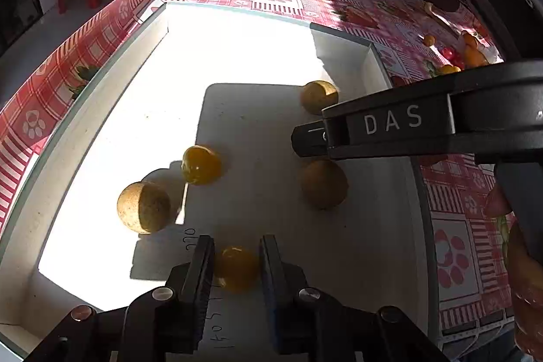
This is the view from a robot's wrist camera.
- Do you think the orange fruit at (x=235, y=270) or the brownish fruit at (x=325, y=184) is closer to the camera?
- The orange fruit
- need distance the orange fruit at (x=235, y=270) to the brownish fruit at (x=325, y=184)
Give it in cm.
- 6.4cm
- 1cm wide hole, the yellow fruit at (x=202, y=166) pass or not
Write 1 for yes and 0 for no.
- 0
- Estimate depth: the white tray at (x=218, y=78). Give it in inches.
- 8.1in
